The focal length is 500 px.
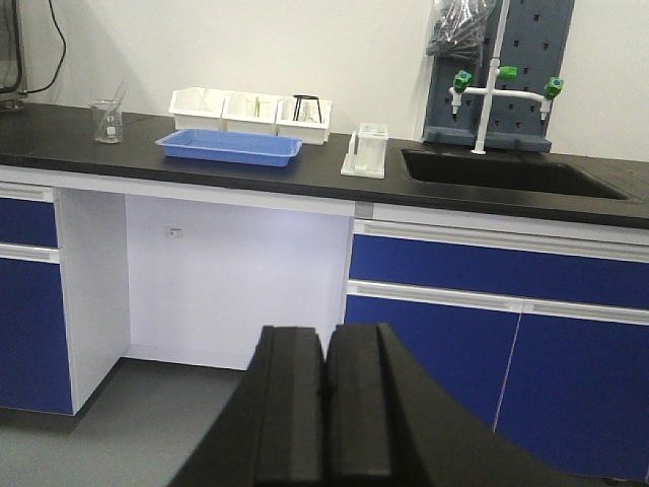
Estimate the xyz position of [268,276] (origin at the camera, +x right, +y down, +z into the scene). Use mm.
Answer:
(-173, 140, 1536)

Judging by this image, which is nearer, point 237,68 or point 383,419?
point 383,419

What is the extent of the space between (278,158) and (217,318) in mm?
667

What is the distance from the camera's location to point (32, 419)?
55.17 inches

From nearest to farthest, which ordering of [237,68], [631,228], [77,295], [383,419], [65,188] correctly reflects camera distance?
[383,419], [631,228], [65,188], [77,295], [237,68]

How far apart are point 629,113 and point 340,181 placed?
1.155 metres

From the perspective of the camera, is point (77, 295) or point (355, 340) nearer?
point (355, 340)

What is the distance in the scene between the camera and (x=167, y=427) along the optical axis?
4.653 ft

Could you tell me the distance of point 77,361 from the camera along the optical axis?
4.345ft

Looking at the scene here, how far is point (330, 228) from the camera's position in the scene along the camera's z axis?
4.852 feet

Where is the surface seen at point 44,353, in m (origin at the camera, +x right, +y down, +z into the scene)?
(-0.701, 0.306, 1.268)

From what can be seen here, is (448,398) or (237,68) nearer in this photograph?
(448,398)

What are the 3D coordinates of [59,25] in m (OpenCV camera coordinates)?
(-0.893, -0.692, 1.702)

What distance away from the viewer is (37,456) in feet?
4.205

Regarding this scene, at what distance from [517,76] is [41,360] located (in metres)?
1.601

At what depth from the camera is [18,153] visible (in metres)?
1.086

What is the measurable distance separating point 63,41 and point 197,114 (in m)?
0.639

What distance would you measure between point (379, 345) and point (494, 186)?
1.539 metres

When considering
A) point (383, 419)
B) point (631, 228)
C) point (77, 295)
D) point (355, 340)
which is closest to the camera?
point (383, 419)

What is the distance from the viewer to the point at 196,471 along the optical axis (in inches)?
2.65

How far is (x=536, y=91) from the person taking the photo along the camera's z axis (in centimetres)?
163.1

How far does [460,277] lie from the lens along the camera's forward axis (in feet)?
3.641

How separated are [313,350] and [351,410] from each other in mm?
17
